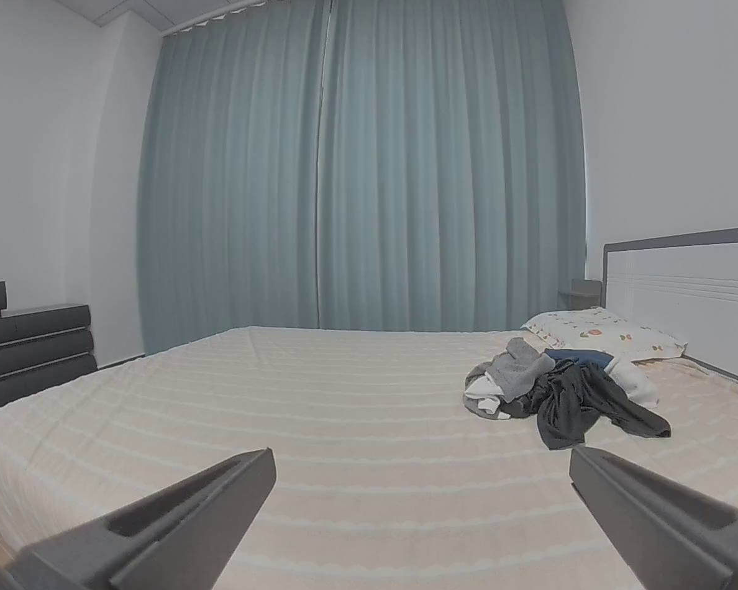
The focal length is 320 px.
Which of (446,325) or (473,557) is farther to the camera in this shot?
(446,325)

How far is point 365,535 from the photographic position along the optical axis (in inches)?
13.86

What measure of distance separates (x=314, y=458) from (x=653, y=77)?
5.721ft

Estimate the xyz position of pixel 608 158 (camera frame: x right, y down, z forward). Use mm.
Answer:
(1237, -739, 1326)

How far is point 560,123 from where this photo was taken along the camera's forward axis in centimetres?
165.5

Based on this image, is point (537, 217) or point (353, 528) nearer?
point (353, 528)

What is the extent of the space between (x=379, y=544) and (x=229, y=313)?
219.4 cm

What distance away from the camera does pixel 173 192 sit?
2311 mm

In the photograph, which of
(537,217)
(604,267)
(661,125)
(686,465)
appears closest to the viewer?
(686,465)

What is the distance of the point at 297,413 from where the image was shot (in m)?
0.71

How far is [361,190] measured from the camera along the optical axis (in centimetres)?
197.3

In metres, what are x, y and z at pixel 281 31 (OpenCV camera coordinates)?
(-0.730, -1.968, 2.013)

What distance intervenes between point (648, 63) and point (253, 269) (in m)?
2.49

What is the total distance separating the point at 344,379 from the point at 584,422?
2.143 feet

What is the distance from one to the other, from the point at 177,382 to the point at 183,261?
5.673 feet

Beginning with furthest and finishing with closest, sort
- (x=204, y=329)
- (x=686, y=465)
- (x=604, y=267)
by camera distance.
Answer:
1. (x=204, y=329)
2. (x=604, y=267)
3. (x=686, y=465)

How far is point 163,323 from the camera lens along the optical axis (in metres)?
2.44

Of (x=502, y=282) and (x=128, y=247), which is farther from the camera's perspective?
(x=128, y=247)

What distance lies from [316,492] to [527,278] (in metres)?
1.78

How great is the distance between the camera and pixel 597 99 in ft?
4.46

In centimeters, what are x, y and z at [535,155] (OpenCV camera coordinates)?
(100.4, -87.6, 172.4)

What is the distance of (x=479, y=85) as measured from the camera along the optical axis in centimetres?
174.3

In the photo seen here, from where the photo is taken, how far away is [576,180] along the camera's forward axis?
5.508 ft
